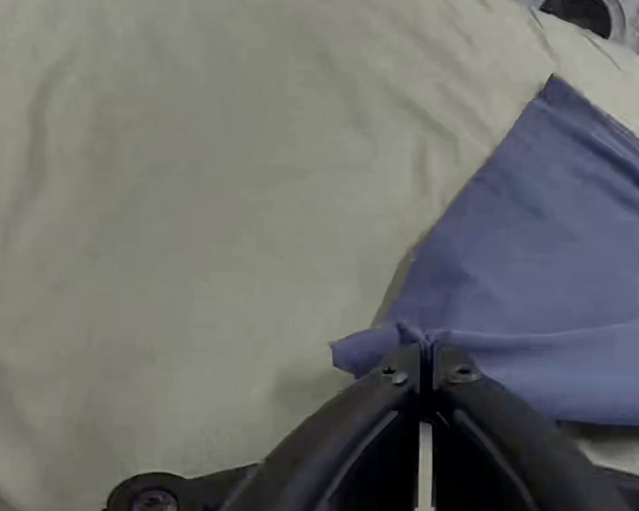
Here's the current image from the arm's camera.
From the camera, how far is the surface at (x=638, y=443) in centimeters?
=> It's roughly 15.9 centimeters from the lens.
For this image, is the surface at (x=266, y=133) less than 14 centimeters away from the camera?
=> No
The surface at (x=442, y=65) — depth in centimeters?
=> That's 35.7 centimeters.
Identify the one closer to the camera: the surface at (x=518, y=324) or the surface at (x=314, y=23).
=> The surface at (x=518, y=324).
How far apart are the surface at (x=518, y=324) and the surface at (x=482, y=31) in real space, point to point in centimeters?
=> Straight line: 47.7 centimeters.
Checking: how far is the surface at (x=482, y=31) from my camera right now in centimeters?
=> About 46.2 centimeters.
